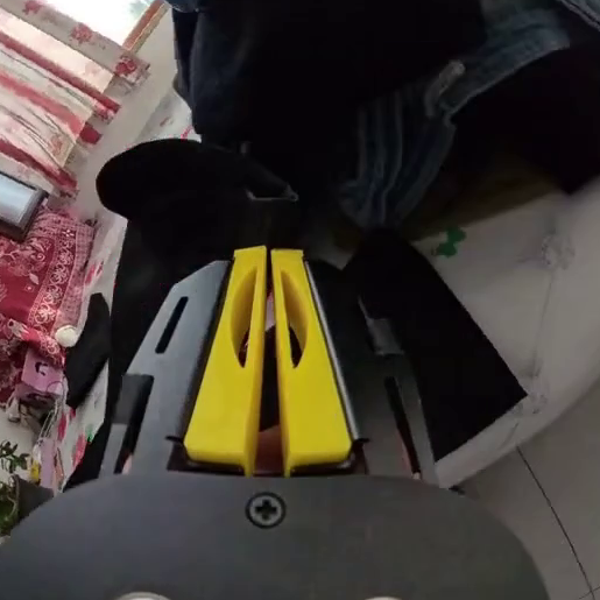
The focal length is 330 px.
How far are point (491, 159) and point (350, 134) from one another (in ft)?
0.568

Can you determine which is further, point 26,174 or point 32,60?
point 26,174

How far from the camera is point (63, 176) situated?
73.04 inches

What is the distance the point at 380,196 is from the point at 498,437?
0.927ft

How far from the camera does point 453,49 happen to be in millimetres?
195

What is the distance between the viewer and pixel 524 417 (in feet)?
0.853

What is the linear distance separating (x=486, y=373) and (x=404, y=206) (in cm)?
21.6

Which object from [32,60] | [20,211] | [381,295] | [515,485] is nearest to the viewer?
[515,485]

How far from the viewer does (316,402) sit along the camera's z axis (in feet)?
0.239

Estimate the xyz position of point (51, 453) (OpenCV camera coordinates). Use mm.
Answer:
(-1194, 815, 1244)

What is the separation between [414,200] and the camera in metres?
0.384

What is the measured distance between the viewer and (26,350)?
54.89 inches

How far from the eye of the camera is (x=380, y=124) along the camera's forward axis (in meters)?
0.313

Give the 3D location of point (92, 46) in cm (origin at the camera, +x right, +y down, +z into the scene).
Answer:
(-123.3, -152.6, 132.5)

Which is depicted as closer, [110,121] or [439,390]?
[439,390]

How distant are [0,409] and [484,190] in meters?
2.496

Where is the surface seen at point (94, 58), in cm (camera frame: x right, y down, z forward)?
(-124.1, -147.1, 139.1)

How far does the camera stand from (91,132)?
1760mm

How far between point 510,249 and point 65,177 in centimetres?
261.6

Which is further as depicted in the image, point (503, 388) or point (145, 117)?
point (145, 117)

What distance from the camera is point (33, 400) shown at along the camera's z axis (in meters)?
1.423

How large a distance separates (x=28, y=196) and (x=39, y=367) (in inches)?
56.35

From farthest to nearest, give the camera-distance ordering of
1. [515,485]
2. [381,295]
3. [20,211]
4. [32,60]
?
1. [20,211]
2. [32,60]
3. [381,295]
4. [515,485]
